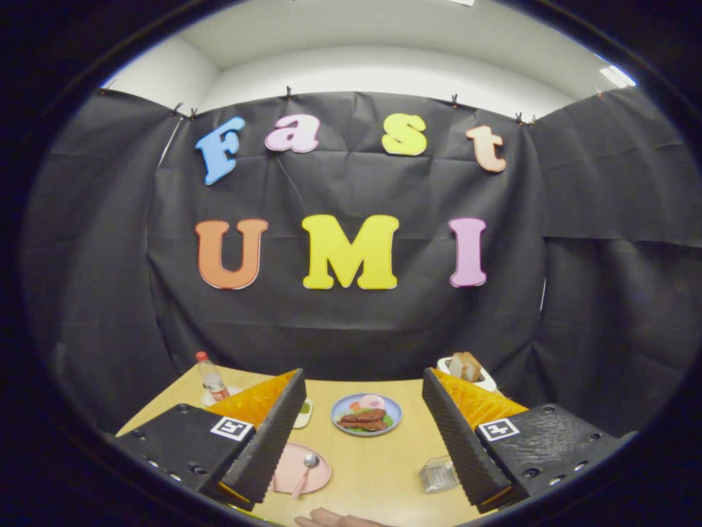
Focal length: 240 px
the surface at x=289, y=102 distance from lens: 85.7 cm
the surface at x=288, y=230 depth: 86.2 cm
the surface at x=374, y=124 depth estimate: 85.2 cm
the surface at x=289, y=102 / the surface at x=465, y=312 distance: 137.7 cm
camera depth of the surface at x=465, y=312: 85.2 cm
